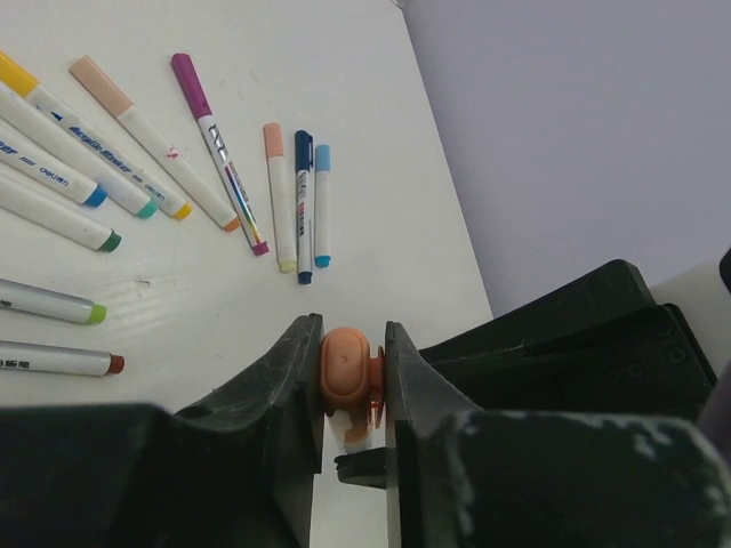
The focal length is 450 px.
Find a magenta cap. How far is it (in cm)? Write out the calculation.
Location: (181, 62)
Opposite edges: (178, 54), (202, 115)
Span in the image = √((202 - 178)² + (115 - 54)²) = 66 px
Real span ≈ 4.1 cm
Depth = focal length · real span / span in the image = 450 · 4.1 / 66 = 28.0 cm
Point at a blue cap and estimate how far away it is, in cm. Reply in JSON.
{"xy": [323, 148], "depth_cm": 41.3}
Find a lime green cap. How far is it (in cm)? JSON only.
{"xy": [97, 314], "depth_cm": 20.7}
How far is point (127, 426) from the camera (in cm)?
3.4
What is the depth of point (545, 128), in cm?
71.4
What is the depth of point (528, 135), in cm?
72.9
